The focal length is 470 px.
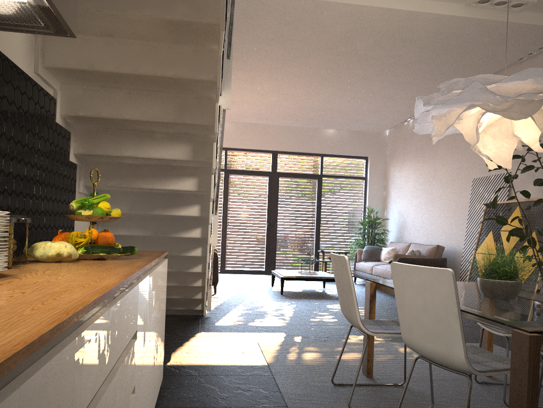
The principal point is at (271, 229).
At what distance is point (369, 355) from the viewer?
344cm

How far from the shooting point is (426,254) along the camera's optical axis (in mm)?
8172

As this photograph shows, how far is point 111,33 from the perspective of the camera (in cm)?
230

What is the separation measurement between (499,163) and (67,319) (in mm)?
2505

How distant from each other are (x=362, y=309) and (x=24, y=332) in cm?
615

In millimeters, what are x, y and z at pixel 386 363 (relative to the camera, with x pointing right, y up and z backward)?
(942, -1086, -3833)

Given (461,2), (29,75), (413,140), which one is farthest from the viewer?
(413,140)

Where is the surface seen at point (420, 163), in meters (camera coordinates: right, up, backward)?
(3.03, 1.35, -9.53)

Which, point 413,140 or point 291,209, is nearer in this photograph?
point 413,140

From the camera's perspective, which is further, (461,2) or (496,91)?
(461,2)

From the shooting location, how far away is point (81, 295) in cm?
107

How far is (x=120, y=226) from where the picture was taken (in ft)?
12.4

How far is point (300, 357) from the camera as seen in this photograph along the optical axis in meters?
3.91

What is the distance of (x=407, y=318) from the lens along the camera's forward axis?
2.34 metres

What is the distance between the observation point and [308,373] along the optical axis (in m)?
3.48

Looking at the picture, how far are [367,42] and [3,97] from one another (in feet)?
16.0

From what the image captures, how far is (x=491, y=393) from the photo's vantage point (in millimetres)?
3189

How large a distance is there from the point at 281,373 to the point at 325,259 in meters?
7.18

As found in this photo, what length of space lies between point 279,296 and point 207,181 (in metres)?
4.48

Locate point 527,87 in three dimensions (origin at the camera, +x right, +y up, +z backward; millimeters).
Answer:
(1327, 734, -2431)

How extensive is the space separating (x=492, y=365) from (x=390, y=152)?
30.9ft

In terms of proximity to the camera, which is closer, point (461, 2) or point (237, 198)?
point (461, 2)

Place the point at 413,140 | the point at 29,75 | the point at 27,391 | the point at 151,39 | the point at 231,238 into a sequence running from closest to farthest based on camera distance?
the point at 27,391, the point at 29,75, the point at 151,39, the point at 413,140, the point at 231,238
